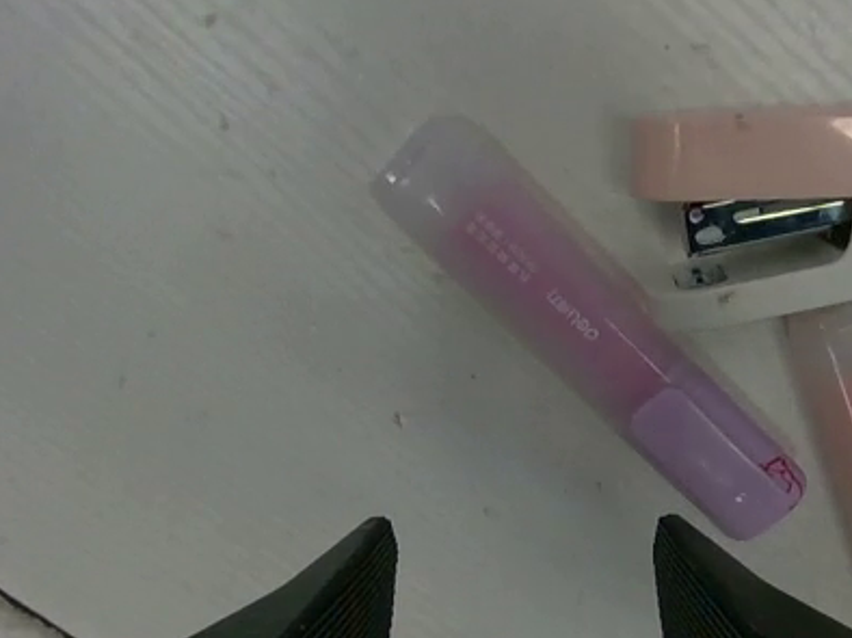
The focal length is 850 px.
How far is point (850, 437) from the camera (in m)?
0.187
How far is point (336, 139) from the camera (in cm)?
18.0
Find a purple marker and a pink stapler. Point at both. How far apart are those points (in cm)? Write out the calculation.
Purple marker: at (455, 191), depth ≈ 18.0 cm
Pink stapler: at (809, 204), depth ≈ 16.1 cm
Difference across the image ≈ 6.9 cm
Depth difference = 18.0 − 16.1 = 1.9 cm
Straight-line distance = √(difference across the image² + depth difference²) = √(6.9² + 1.9²) = 7.2 cm
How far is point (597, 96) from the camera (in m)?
0.174
